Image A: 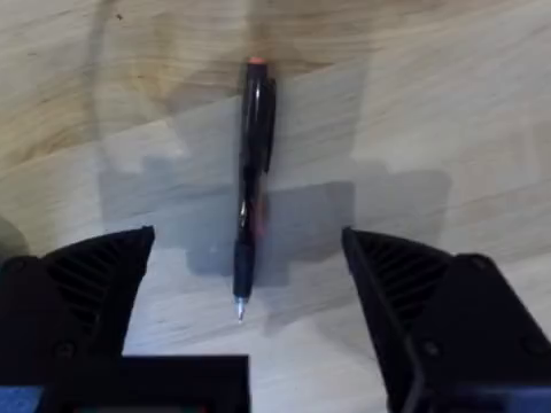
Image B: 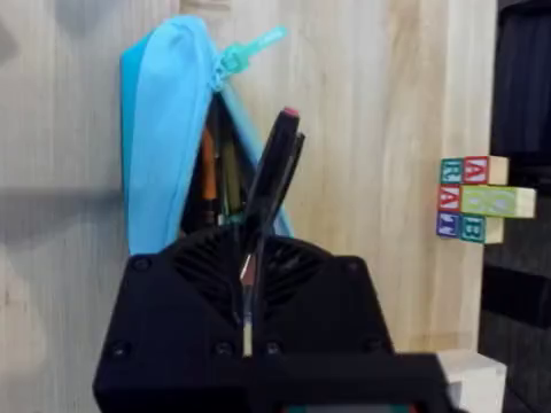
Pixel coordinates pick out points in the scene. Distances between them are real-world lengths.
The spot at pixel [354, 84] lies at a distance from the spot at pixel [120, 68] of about 23.1 centimeters.
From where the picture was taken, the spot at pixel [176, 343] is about 12.3 centimeters away.
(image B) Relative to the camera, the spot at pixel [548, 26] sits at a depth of 124.4 centimeters.
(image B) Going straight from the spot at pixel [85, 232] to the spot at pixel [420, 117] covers 37.1 centimeters.
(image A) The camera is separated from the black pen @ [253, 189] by 21.9 centimeters.
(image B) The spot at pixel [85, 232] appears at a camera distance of 30.4 centimeters.
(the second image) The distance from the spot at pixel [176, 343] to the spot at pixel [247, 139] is 16.7 centimeters.
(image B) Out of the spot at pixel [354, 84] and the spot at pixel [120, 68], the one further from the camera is the spot at pixel [354, 84].
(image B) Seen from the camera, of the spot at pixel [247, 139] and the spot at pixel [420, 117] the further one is the spot at pixel [420, 117].
